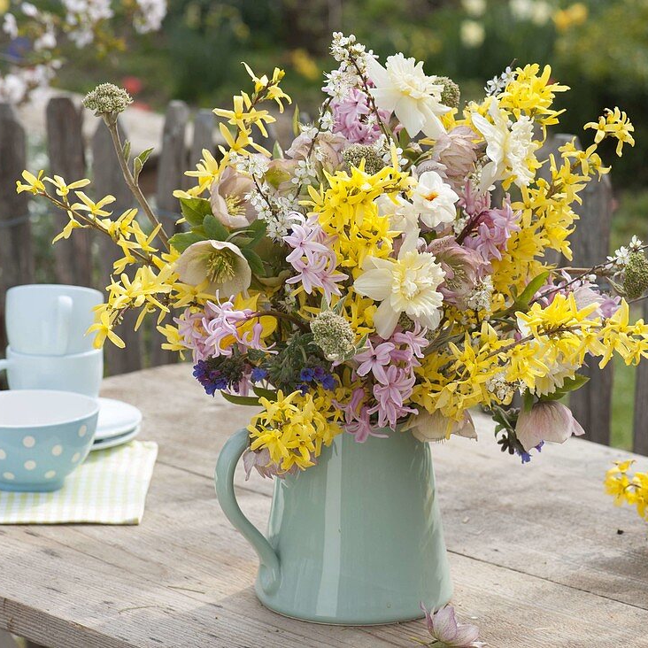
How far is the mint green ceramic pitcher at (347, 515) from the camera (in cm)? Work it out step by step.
Edges: (222, 511), (439, 511)
Actual span ≈ 16.9 cm
Apparent span = 439 − 222 = 217 px
Focal length ≈ 2980 px
Distance from the camera = focal length × actual span ÷ apparent span = 2980 × 16.9 ÷ 217 = 232.1 cm
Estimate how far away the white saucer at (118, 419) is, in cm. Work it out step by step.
Edges: (103, 397), (103, 447)
Actual span ≈ 4.5 cm
Apparent span = 447 − 397 = 50 px
Distance from the camera = focal length × actual span ÷ apparent span = 2980 × 4.5 ÷ 50 = 268.2 cm
